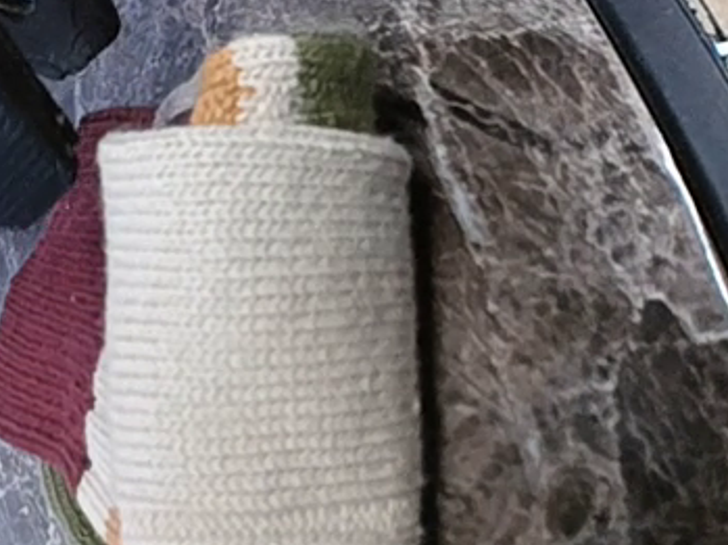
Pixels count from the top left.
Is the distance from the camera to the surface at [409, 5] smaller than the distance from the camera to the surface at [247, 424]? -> no
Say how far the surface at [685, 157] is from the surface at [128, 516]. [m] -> 0.074 metres
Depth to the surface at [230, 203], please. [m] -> 0.070 metres
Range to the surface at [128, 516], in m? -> 0.070 metres
